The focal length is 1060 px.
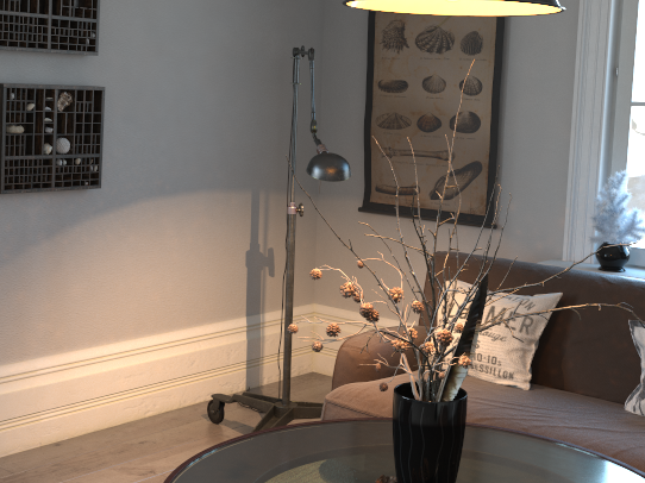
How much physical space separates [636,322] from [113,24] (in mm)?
2386

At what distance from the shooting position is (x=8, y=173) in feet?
13.1

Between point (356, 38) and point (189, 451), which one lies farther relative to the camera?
point (356, 38)

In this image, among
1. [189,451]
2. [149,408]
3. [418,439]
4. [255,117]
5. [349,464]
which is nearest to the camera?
[418,439]

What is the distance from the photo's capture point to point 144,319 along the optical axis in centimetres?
468

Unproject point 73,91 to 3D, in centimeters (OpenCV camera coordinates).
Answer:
(-98, -59, 416)

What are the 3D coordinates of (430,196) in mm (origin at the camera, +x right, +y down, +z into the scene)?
(509, -211, 4978)

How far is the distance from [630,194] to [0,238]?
2.49 m

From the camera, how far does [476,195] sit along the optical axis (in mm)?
4799

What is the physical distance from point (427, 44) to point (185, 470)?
2780 millimetres

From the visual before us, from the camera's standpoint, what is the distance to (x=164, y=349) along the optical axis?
4.76 m

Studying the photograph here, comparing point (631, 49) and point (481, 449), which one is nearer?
point (481, 449)

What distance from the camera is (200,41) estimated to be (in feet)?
15.5

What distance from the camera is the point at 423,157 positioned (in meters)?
4.98

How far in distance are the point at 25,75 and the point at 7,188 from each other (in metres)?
0.44

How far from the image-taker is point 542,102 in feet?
15.1

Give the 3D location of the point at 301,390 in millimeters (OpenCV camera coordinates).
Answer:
(-102, 733, 5190)

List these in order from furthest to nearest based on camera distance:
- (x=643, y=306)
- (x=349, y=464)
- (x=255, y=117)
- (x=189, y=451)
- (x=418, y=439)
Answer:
(x=255, y=117), (x=189, y=451), (x=643, y=306), (x=349, y=464), (x=418, y=439)

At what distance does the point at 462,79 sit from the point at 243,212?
1.21 m

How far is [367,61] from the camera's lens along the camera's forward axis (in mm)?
5140

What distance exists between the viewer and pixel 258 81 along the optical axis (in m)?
5.04

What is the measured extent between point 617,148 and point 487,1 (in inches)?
79.9

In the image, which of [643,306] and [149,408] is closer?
[643,306]
